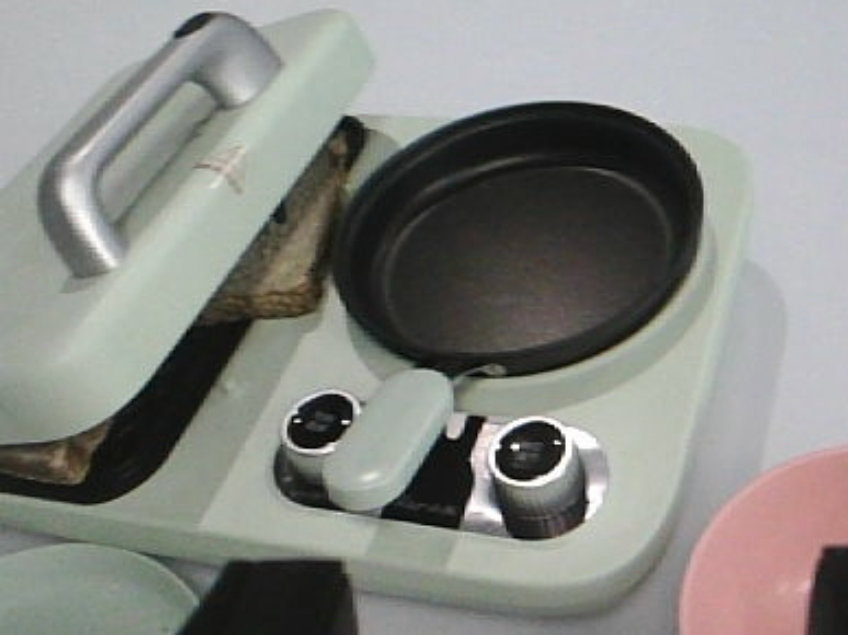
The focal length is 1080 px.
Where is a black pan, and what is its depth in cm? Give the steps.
Pixel: (529, 233)
Edges: (338, 238), (697, 238)
Size in the image = 697 − 338 = 359 px
Real size ≈ 16.2 cm
Depth = focal length × real size ÷ size in the image = 1080 × 16.2 ÷ 359 = 48.7 cm
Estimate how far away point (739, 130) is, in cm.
61.1
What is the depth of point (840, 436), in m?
0.459
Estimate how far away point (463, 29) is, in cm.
73.2
